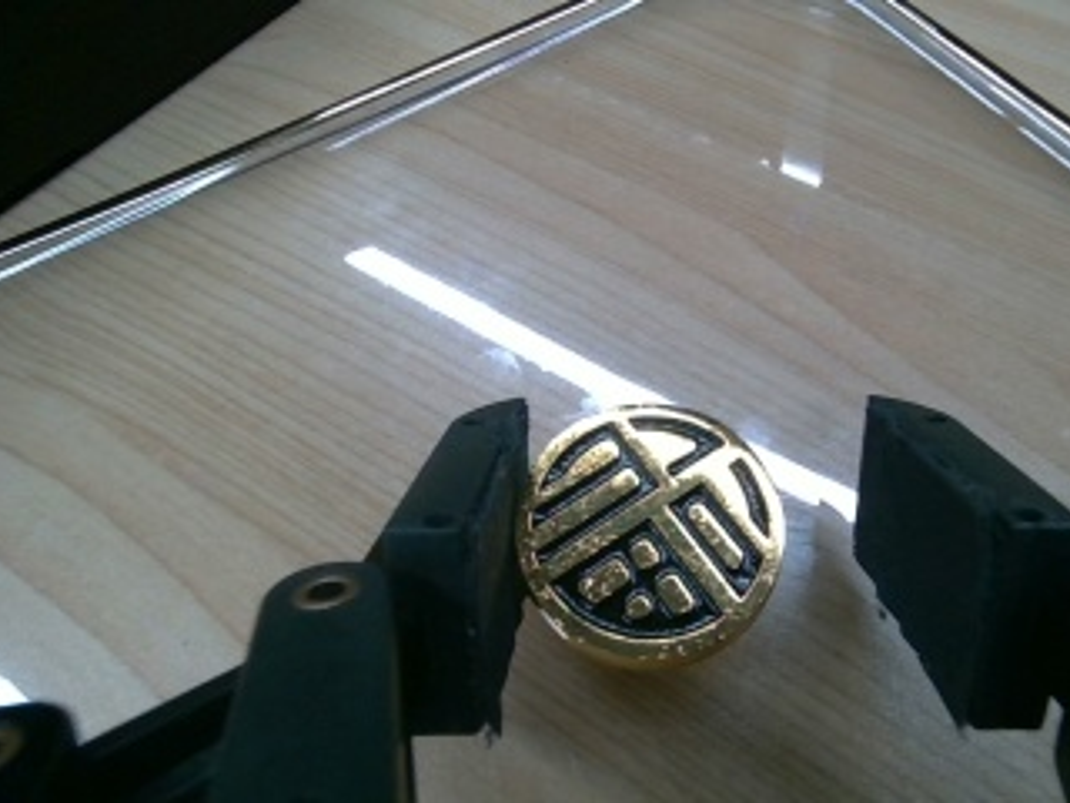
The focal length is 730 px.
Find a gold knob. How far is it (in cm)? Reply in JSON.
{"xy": [653, 510], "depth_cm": 7.6}
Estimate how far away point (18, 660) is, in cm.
10.9
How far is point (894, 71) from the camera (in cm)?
17.0
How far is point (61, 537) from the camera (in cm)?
11.8
